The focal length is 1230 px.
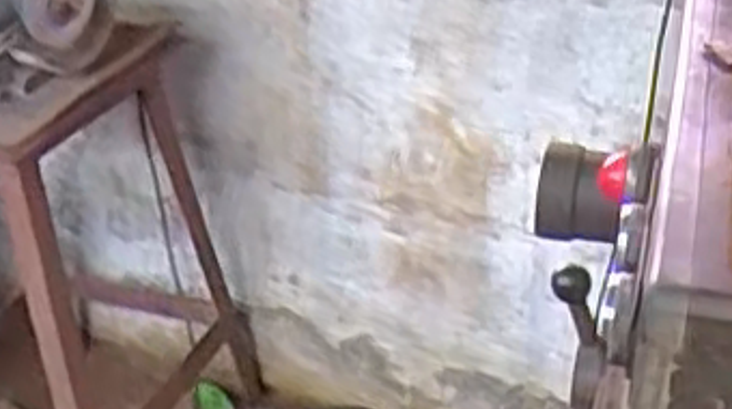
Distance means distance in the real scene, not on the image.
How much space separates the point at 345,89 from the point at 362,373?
53.2cm

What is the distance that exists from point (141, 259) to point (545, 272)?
823 mm

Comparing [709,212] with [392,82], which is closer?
[709,212]

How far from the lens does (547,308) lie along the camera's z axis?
6.420 feet

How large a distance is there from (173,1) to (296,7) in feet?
0.83

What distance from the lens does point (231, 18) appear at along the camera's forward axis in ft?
6.81

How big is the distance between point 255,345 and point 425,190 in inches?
19.56

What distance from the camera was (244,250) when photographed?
2238 mm

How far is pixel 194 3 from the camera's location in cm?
210.4

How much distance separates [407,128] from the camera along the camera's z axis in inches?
77.90

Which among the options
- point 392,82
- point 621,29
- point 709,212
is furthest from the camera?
point 392,82

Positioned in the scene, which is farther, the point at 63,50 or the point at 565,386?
the point at 565,386

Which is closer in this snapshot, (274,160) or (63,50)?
(63,50)

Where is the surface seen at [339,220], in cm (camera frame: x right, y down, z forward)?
(-4.6, 2.8, 213.1)

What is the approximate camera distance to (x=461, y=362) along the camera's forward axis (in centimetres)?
210.7

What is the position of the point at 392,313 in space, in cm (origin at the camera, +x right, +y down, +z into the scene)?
(4.7, 18.9, 214.4)

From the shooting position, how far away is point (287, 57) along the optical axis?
6.734 feet

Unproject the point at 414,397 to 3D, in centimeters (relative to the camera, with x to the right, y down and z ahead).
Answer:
(8.6, 34.1, 218.3)

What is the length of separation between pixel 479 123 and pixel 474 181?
104mm

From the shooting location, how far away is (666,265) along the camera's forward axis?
0.42 meters

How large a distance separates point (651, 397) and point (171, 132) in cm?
169.3

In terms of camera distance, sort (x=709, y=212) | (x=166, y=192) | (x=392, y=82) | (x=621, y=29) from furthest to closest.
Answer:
(x=166, y=192) → (x=392, y=82) → (x=621, y=29) → (x=709, y=212)

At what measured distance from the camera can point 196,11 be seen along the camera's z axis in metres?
2.10
